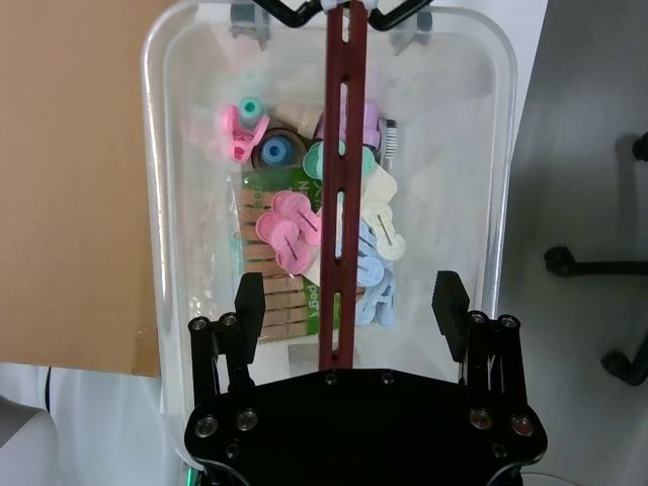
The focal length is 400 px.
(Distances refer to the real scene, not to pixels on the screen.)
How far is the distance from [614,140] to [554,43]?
291 millimetres

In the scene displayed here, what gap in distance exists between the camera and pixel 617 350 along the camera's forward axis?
1.139m

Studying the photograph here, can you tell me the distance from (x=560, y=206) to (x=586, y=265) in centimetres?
16.3

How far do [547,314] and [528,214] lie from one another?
0.963 feet

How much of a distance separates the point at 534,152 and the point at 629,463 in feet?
3.409

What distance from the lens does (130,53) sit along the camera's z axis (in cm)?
36.1

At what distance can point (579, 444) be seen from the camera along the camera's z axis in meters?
1.199

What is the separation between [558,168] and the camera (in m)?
0.996

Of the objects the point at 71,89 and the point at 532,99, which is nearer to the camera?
the point at 71,89

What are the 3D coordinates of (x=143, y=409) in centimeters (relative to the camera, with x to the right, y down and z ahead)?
(-30.9, 28.7, 68.0)

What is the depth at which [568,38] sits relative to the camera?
0.930 metres

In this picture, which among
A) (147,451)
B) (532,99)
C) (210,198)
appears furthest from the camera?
(532,99)

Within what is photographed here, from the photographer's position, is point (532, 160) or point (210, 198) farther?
point (532, 160)

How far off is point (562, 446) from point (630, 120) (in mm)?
947

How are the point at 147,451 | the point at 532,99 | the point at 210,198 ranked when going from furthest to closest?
the point at 532,99, the point at 147,451, the point at 210,198

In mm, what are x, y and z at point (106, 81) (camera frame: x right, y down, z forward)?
(-199, -150, 363)

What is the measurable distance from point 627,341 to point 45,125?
1.428 m

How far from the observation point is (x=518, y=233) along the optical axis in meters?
1.024

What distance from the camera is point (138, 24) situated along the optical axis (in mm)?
358

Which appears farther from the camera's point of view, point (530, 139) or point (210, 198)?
point (530, 139)

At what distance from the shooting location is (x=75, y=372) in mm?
549

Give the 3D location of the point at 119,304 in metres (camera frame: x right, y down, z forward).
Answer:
(-0.208, 0.062, 0.406)

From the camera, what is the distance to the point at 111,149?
0.376 meters
